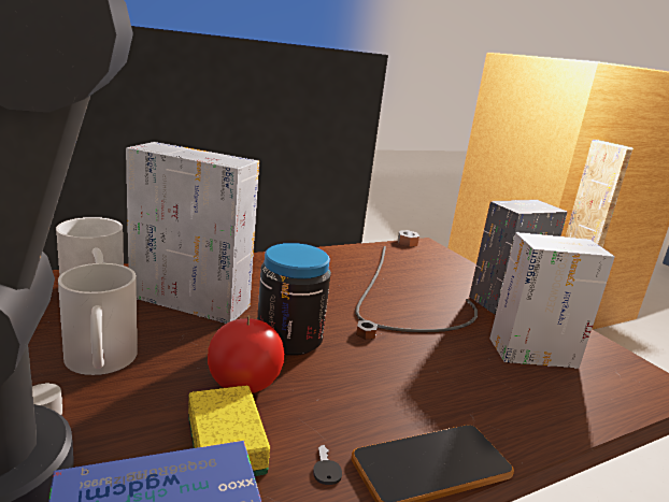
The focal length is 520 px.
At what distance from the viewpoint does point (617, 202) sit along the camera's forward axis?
211.1cm

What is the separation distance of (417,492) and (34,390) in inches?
14.34

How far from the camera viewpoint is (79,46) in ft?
0.914

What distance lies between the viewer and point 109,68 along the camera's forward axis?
0.286 meters

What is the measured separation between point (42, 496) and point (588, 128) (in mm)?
1947

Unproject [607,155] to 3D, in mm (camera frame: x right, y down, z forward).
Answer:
(957, -336, 1851)

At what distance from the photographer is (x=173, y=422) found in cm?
51.0

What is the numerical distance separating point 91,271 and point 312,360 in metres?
0.276

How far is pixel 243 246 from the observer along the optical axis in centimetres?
67.9

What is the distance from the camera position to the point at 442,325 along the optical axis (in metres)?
0.761

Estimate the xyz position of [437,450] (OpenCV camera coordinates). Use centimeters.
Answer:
(9.8, 19.0, 50.6)

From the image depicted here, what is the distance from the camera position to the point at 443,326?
29.85 inches

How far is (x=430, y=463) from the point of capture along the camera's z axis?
48.9 centimetres

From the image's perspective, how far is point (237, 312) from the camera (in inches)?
27.77

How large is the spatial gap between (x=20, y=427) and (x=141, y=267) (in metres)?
0.334

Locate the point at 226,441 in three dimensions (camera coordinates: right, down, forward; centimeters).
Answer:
(-9.3, 16.4, 45.5)

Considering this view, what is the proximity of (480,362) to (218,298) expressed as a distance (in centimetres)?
34.7
